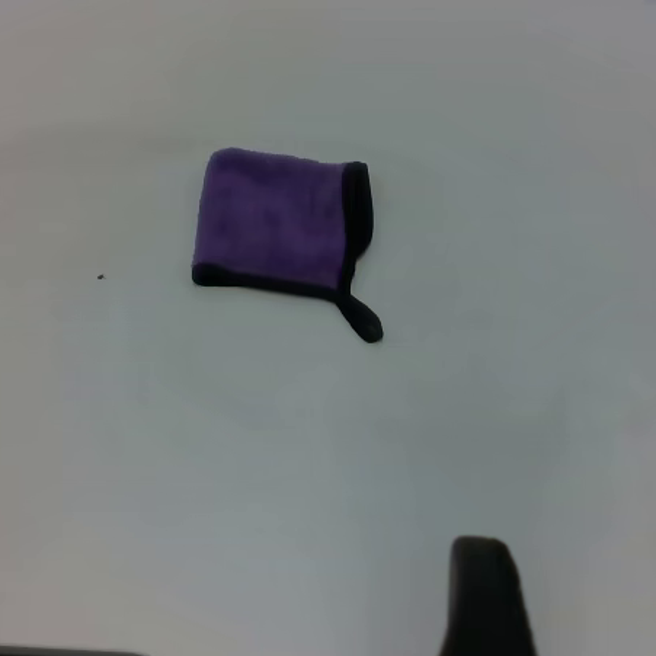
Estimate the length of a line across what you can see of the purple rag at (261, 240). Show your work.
Real size ≈ 11.5 cm
Edge pixels: (196, 233), (362, 252)
Apparent size = √((362 - 196)² + (252 - 233)²) = 167 px
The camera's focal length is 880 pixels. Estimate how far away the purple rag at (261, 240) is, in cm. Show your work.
Depth = focal length × real size / apparent size = 880 × 11.5 / 167 = 60.6 cm
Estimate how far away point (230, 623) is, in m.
0.473
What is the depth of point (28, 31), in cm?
74.1
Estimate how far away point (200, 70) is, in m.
0.717
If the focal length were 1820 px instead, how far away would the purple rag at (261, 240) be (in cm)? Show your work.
Depth = focal length × real size / apparent size = 1820 × 11.5 / 167 = 125.3 cm
